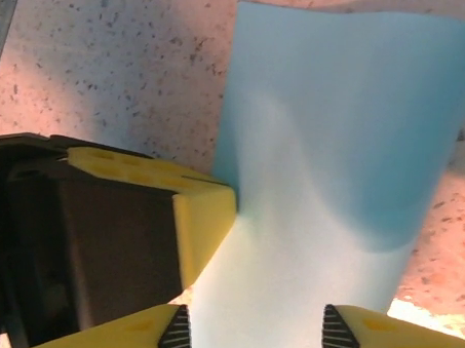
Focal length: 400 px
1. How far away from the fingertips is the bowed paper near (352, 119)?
About 73 mm.
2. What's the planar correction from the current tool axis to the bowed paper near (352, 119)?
Right: 32 mm, then up: 30 mm.
